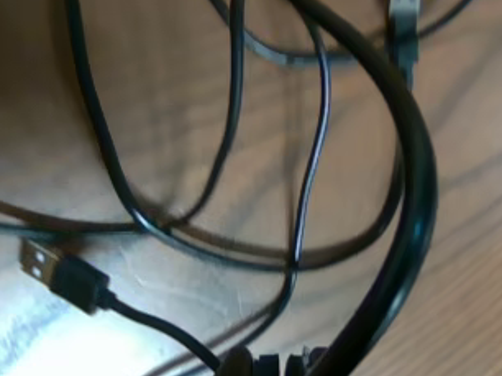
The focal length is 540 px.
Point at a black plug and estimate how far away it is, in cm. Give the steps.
Location: (69, 276)
Edges: (21, 247), (112, 303)
Size in pixels = √((112 − 21)² + (303 − 247)²) = 107 px
Actual size ≈ 3.5 cm
Depth = focal length × actual size / size in pixels = 540 × 3.5 / 107 = 17.7 cm
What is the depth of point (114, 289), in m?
0.187
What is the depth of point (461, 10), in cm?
24.7
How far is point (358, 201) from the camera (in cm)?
23.1
